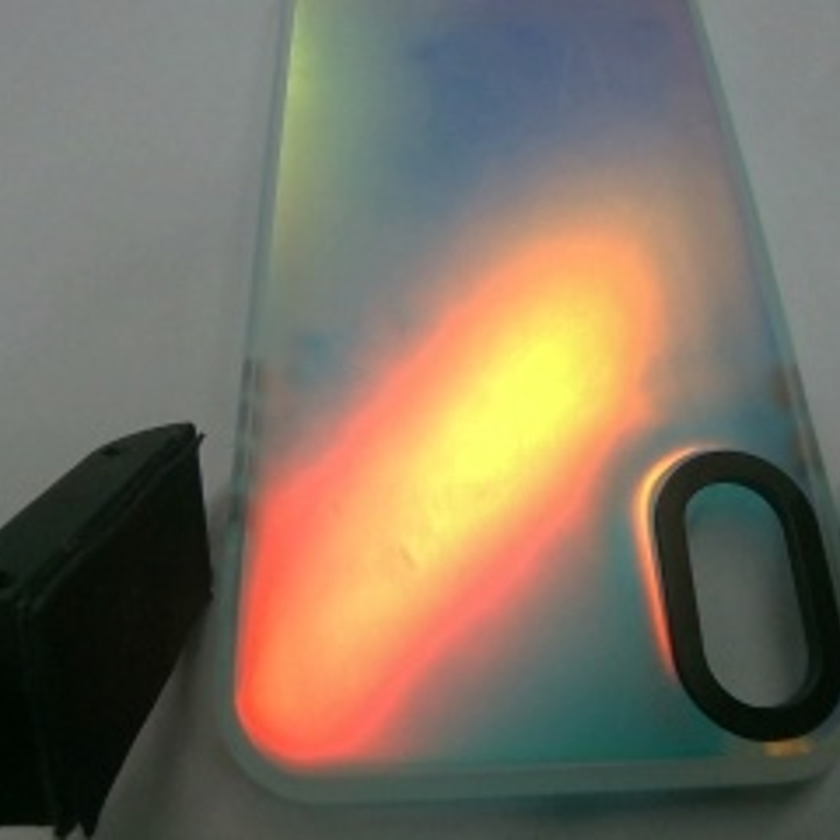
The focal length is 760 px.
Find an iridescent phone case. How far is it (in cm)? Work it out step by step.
Pixel: (519, 383)
Edge pixels: (246, 399), (799, 399)
Apparent size = 799 - 246 = 553 px
Actual size ≈ 8.0 cm
Distance from the camera = focal length · actual size / apparent size = 760 · 8.0 / 553 = 11.0 cm
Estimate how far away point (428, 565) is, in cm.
9.1
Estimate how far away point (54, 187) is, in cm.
13.0
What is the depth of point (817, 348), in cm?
11.6
